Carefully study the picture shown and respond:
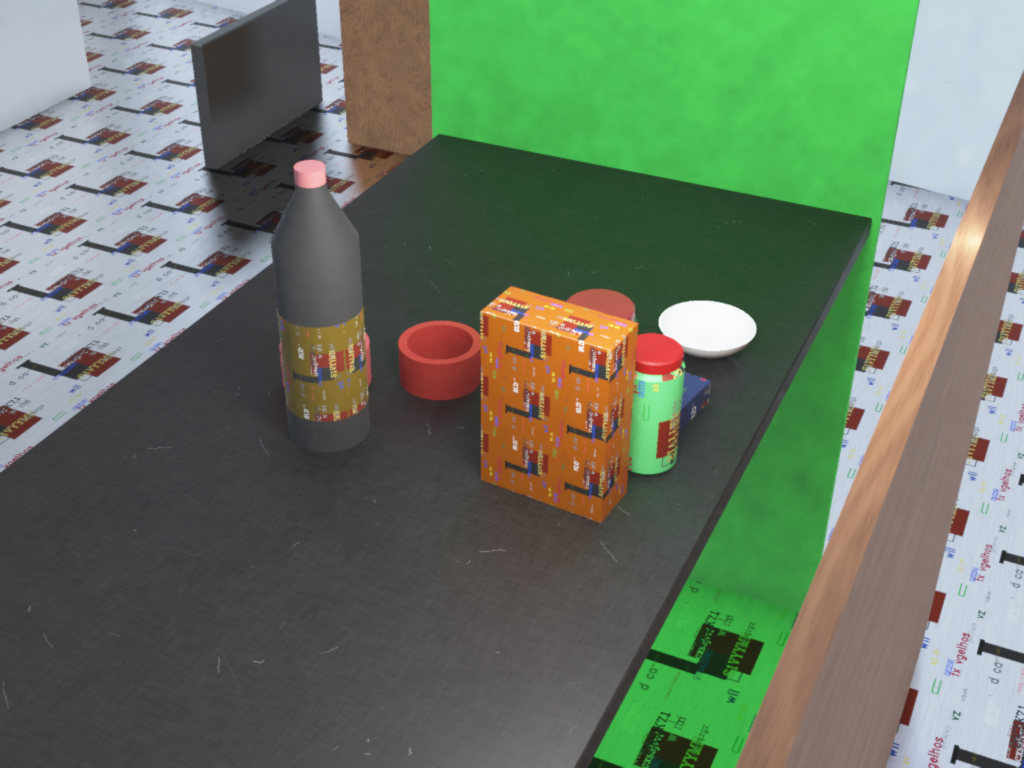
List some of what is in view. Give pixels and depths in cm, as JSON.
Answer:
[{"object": "box", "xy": [556, 401], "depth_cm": 130.9}, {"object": "bottle", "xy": [320, 317], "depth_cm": 136.2}]

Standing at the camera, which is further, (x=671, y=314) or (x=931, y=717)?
(x=931, y=717)

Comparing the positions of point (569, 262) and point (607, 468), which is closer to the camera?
point (607, 468)

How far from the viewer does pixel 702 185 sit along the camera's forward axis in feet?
6.64

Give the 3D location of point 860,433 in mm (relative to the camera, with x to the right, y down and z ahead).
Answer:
(720, 102, 2807)

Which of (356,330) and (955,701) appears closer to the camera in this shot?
(356,330)

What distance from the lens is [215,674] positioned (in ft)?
3.87

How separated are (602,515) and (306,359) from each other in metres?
0.34

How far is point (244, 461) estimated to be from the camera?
4.717 feet

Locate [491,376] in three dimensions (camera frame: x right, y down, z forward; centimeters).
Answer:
(-2.0, -0.7, 133.6)

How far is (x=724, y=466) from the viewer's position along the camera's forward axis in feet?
4.72

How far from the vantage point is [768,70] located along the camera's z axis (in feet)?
6.21

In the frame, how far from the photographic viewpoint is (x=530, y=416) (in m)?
1.33

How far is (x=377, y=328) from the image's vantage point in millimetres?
1669

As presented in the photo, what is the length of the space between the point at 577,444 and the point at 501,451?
94mm

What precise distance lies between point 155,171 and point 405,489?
2.71 meters

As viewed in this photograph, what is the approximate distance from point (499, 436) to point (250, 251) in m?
2.22

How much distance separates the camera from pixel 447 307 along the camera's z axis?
5.621 feet
